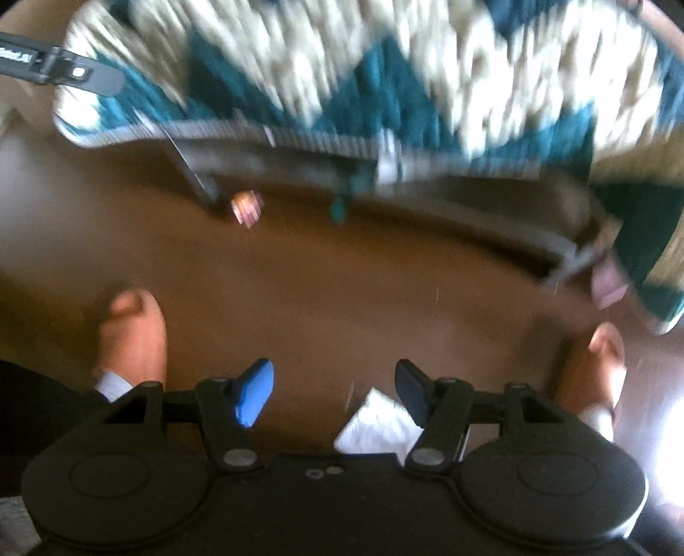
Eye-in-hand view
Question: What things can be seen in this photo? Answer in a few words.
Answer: Quilt, bed frame, two feet, white scrap, floor, gripper

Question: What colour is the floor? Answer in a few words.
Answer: Dark reddish brown

Question: What is the distance between the camera and the white crumpled paper located at <376, 421> in cm? No need to be exact.
Answer: around 36 centimetres

Question: Give me the range from the camera to the pale pinkish scrap located at <606, 284>. Give it in cm. No need to be exact.
Answer: around 36 centimetres

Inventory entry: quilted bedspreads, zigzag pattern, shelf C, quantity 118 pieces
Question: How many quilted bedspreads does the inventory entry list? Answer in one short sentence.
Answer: The entry lists 118 pieces.

Question: How far do you reckon the white crumpled paper located at <376, 421> is from the pale pinkish scrap located at <606, 284> in cm? No need to be exact.
Answer: around 40 centimetres

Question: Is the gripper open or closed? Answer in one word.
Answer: Open

